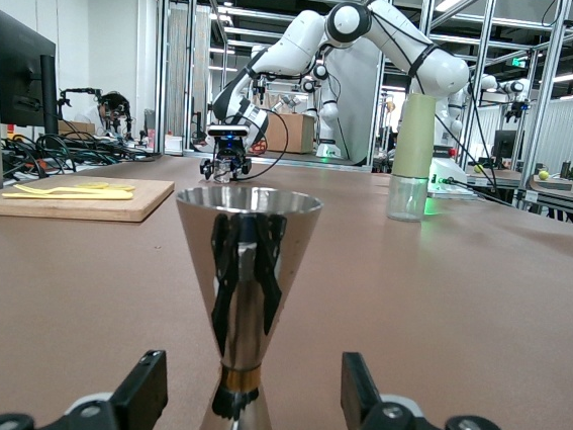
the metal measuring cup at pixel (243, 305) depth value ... 0.12 meters.
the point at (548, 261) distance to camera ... 0.54 meters.
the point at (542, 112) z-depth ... 1.83 meters.
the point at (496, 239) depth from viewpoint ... 0.65 meters.
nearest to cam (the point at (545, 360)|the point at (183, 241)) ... The point at (545, 360).
